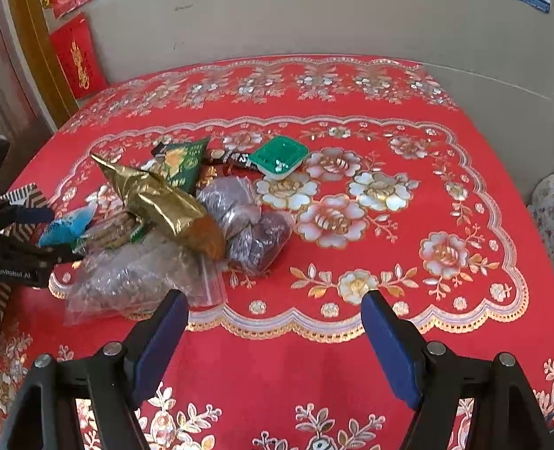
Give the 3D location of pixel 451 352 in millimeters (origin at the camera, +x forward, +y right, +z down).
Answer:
(68, 57, 42)

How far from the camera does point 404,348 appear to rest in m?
0.075

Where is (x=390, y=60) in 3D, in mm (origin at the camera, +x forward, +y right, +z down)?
(482, 254, -364)

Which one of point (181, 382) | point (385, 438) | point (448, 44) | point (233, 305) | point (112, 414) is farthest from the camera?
point (448, 44)

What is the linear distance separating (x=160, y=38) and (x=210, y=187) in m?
0.571

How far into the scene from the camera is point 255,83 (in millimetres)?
428

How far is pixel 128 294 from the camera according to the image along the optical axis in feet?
0.557

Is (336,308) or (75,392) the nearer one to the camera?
(75,392)

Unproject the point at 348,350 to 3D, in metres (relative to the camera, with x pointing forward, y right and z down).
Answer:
(0.160, 0.047, 0.082)

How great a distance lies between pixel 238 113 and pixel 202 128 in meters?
0.055

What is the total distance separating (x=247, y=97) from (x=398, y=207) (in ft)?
0.962

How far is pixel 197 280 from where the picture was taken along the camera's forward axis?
0.590ft

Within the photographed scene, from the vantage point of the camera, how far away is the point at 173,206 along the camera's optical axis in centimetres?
18.4

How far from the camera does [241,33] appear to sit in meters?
0.498

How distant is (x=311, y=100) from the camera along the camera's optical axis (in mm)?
369

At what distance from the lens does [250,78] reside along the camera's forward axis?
44.5cm

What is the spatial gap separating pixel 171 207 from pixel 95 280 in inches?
3.40

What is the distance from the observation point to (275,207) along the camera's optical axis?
242 mm

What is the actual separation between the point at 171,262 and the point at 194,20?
584mm

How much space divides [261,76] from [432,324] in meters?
0.468

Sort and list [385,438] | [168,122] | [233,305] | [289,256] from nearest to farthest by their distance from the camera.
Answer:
[385,438] → [233,305] → [289,256] → [168,122]

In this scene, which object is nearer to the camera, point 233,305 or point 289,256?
point 233,305

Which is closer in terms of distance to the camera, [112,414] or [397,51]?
[112,414]
